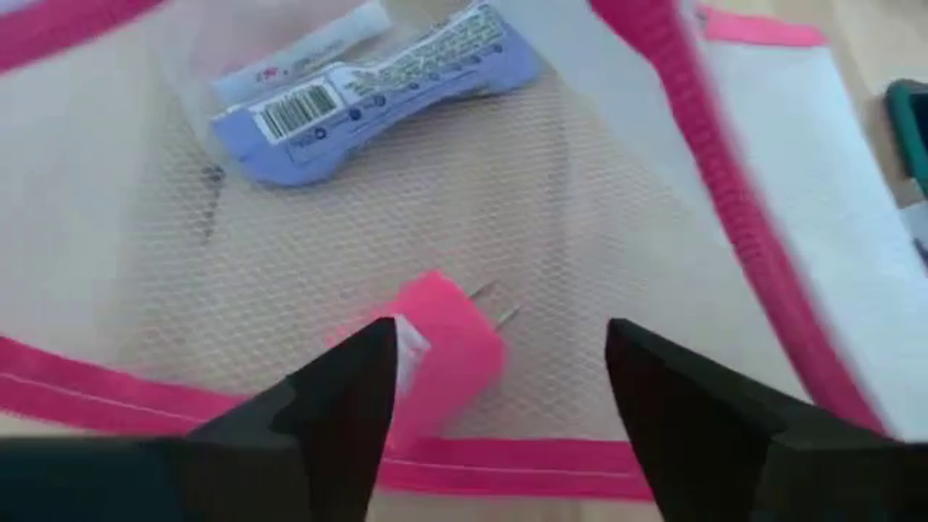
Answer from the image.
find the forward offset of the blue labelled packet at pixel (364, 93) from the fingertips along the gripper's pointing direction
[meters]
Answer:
0.090m
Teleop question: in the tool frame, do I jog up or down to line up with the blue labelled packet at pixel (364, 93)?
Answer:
up
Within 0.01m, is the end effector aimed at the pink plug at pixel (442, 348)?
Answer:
nope
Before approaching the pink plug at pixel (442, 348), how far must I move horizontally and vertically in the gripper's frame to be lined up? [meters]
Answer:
0.017m left, 0.024m down
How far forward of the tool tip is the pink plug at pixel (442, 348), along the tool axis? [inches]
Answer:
1.4in
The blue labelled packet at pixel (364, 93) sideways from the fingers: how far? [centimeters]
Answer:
4.7cm left
